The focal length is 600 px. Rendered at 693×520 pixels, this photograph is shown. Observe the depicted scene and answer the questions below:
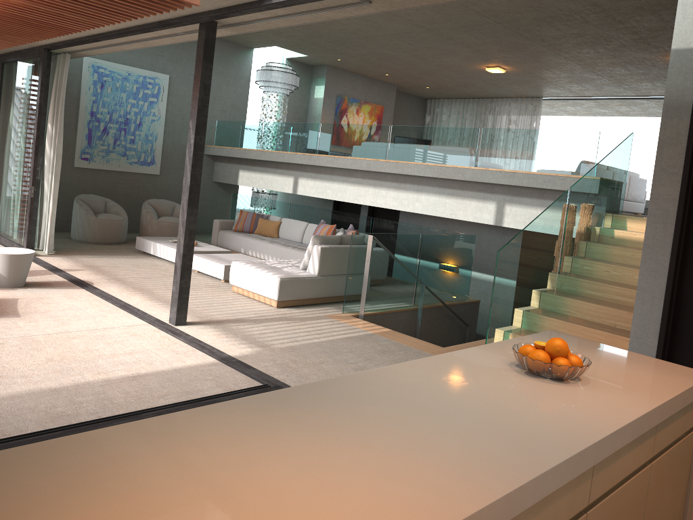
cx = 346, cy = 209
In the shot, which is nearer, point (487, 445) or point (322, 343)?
point (487, 445)

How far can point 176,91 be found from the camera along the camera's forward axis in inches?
490

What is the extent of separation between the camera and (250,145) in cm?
1226

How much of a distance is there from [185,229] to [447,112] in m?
13.2

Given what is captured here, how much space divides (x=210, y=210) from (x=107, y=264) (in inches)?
194

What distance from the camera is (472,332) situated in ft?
29.8

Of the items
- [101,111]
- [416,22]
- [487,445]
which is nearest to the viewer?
[487,445]

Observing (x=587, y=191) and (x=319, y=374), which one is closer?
(x=319, y=374)

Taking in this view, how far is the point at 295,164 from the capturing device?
11.4 m

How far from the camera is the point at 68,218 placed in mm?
11208

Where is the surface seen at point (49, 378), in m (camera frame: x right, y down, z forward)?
(-2.08, 1.18, 4.18)

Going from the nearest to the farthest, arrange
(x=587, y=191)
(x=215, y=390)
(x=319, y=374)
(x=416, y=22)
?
1. (x=215, y=390)
2. (x=319, y=374)
3. (x=587, y=191)
4. (x=416, y=22)

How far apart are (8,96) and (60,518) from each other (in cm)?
973

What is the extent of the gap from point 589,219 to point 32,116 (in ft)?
24.8

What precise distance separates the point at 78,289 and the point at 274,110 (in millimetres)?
7506

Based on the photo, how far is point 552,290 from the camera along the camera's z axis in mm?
6298

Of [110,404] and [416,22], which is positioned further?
[416,22]

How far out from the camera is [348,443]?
1619 millimetres

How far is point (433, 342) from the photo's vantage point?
8398mm

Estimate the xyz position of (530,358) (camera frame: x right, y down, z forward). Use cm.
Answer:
(74, 60, 240)

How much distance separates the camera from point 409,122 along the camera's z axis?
17.9m

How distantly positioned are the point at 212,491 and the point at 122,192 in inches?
449

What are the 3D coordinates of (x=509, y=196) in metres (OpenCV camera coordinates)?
(2.24, -0.18, 8.18)
